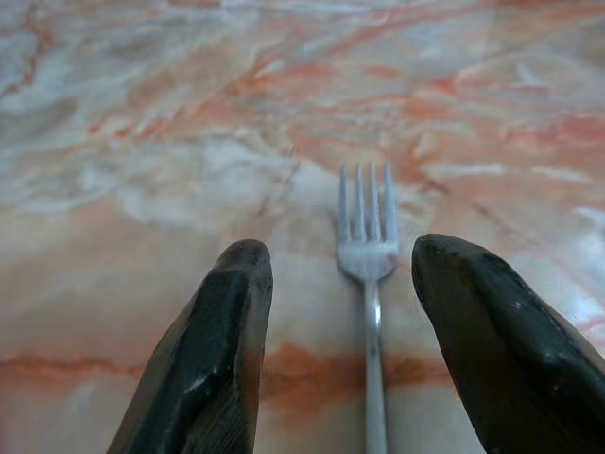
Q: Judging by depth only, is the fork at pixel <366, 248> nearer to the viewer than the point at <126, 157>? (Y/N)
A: Y.
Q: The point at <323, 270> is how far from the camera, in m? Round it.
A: 0.15
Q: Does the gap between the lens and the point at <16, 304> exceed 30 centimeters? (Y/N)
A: N.
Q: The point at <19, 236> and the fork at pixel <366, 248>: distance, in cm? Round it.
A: 16
